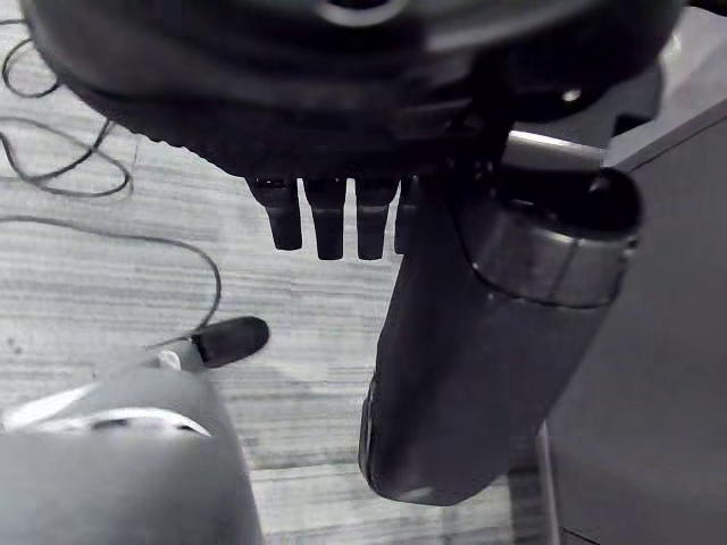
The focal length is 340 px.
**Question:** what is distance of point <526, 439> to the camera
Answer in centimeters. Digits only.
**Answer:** 6.4

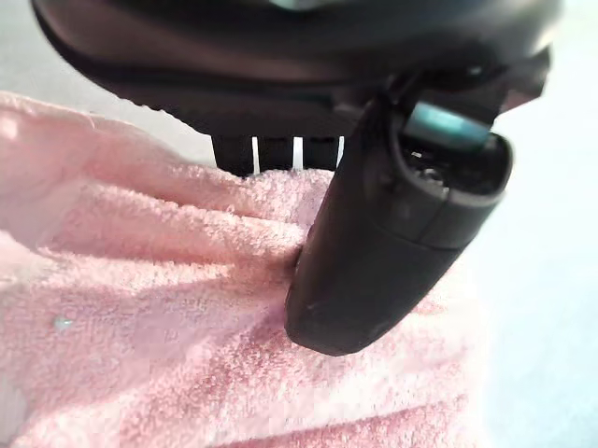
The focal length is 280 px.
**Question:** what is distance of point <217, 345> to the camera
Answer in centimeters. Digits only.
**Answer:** 10.9

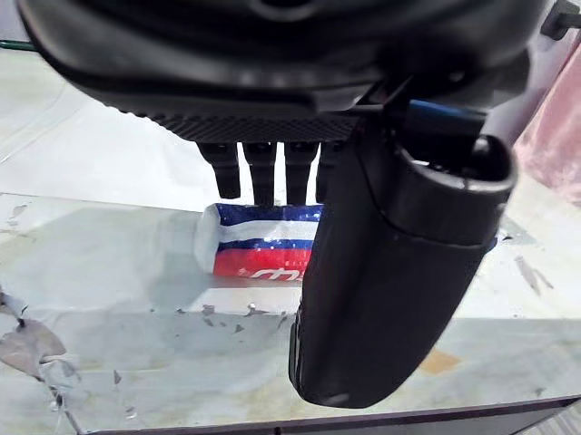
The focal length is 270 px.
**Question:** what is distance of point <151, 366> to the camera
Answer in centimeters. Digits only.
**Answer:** 15.5

